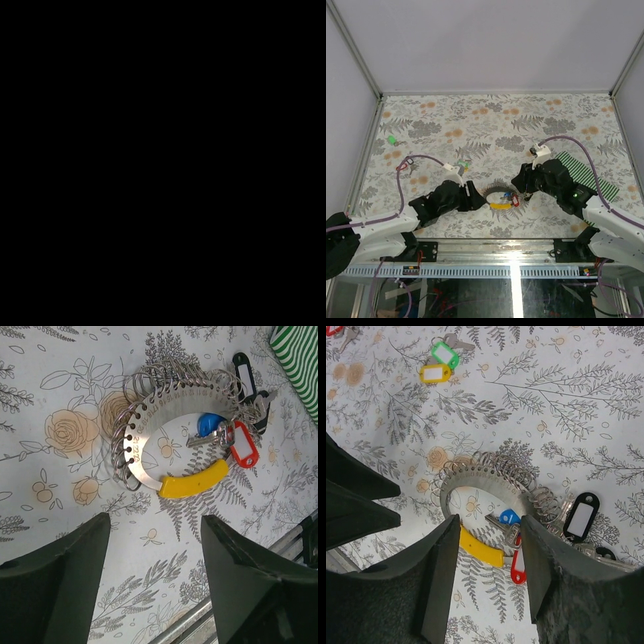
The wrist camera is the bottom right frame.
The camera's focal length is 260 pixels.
> Hey, how wide's the green tag located at [443, 354]? Use cm. No need to be exact.
That'd be about 2 cm.
